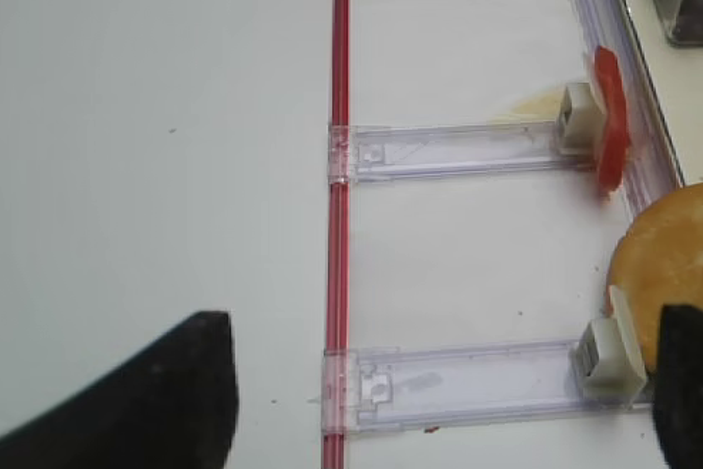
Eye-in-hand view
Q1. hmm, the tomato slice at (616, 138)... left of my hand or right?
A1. right

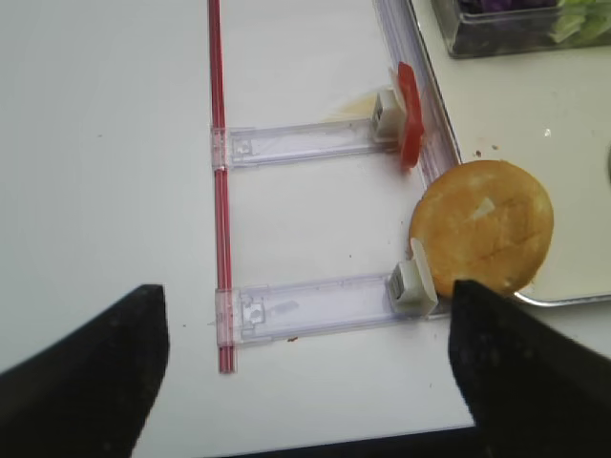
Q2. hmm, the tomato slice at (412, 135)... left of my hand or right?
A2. right

